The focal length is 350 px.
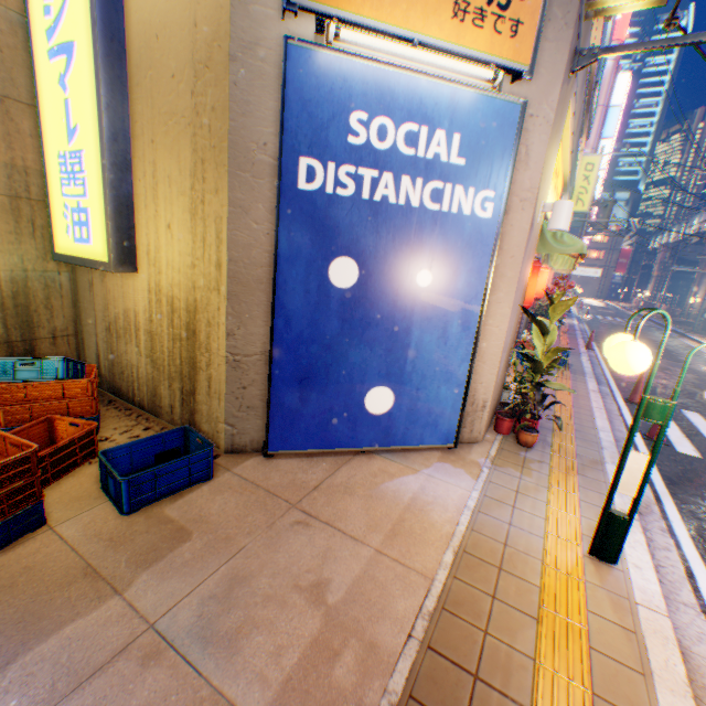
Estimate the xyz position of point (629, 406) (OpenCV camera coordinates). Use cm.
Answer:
(672, 130, 858)

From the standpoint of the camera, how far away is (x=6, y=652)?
218 cm

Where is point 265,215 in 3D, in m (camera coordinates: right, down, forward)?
(-0.95, -1.50, 3.84)

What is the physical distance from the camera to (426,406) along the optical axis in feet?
15.7

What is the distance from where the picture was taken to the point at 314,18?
3.46 m

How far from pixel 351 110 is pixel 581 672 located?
5027mm

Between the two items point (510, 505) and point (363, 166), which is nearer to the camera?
point (363, 166)

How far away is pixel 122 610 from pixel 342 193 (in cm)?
404

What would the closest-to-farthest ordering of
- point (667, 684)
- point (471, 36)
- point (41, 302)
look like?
point (667, 684) → point (471, 36) → point (41, 302)

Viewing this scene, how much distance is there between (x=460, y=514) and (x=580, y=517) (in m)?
1.42

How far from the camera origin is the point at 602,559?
3.40 meters

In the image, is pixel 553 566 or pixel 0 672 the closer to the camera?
pixel 0 672

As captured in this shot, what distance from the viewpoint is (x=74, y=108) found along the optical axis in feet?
14.1

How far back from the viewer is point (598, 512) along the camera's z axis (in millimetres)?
4129

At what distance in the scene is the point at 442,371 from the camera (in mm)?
4703

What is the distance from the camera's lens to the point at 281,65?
350cm

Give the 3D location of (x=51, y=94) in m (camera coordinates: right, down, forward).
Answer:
(-3.86, -3.31, 4.51)

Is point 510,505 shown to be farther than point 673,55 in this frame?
No

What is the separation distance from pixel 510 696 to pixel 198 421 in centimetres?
409

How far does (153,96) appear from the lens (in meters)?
4.01

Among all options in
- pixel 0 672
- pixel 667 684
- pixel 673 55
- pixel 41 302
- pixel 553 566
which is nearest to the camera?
pixel 0 672

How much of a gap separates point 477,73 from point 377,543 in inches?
194

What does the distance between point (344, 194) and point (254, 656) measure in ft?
13.1
